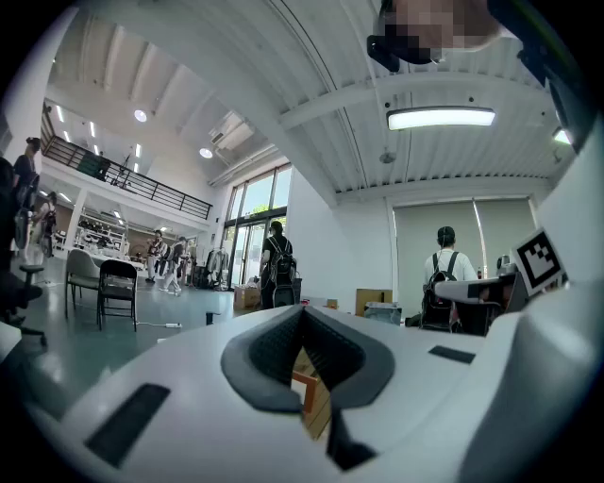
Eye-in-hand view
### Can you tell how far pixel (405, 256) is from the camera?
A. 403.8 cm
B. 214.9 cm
B

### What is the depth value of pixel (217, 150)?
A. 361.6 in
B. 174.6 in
B

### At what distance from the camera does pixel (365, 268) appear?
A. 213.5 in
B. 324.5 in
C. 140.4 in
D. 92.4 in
D

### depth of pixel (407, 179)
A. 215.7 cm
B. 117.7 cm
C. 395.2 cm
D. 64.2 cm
A

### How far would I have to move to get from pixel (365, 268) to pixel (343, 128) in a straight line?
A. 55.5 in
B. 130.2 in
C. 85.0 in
C

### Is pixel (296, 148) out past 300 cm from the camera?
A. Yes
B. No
B

